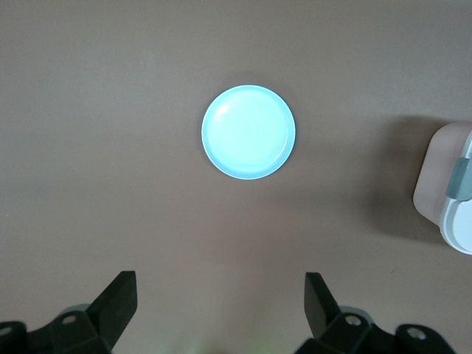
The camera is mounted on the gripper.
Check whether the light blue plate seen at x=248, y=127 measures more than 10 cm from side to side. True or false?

true

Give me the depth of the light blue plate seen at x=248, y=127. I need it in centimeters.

roughly 57.7 cm

